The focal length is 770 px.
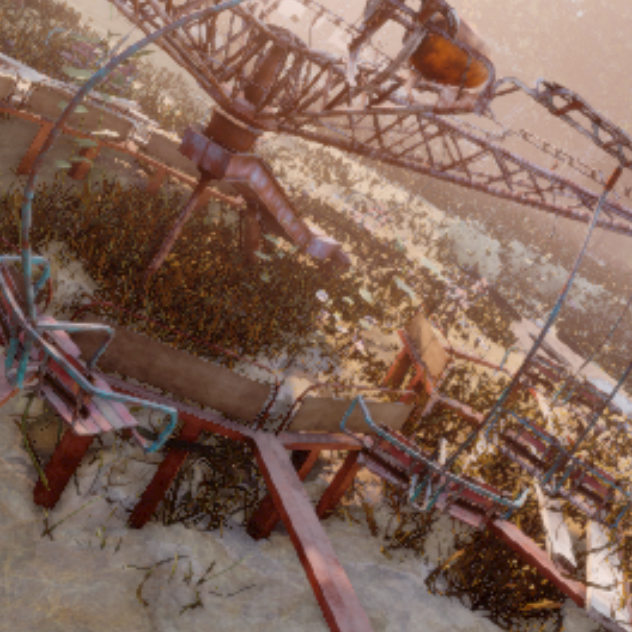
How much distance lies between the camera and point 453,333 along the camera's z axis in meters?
15.0

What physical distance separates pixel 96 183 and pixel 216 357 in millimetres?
4328

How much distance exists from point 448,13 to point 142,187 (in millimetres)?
9594

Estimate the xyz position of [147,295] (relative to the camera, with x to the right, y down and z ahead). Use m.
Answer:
(-1.65, -0.28, 8.40)

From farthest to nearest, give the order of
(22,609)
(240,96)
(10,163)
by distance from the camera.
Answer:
(10,163), (240,96), (22,609)

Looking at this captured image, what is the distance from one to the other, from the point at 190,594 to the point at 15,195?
21.2 ft

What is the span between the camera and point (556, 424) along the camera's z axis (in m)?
9.95

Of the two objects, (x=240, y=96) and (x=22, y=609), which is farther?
(x=240, y=96)

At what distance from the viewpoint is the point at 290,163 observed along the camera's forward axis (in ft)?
68.5

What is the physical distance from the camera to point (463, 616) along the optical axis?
695 centimetres

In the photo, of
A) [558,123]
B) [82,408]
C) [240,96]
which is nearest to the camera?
[82,408]

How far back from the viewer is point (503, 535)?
7.05 meters

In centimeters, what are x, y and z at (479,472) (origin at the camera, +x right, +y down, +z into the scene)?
(158, 142, 726)

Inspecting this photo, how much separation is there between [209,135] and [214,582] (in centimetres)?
447

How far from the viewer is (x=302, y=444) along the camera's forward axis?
21.8 feet

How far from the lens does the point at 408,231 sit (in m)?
20.9

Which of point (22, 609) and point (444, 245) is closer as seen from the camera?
point (22, 609)

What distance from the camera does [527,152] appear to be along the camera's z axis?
223 feet

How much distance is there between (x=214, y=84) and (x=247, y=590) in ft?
14.4

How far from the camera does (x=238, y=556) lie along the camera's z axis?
681cm

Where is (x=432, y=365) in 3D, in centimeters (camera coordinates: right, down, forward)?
(153, 57, 974)

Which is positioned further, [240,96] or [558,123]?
[558,123]

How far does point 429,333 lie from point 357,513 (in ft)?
10.3
